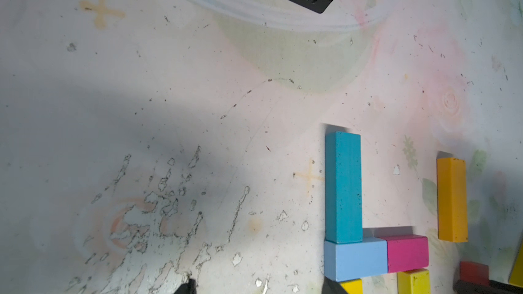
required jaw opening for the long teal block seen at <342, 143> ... 31 millimetres
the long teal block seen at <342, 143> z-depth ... 178 millimetres
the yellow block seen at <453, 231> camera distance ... 226 millimetres
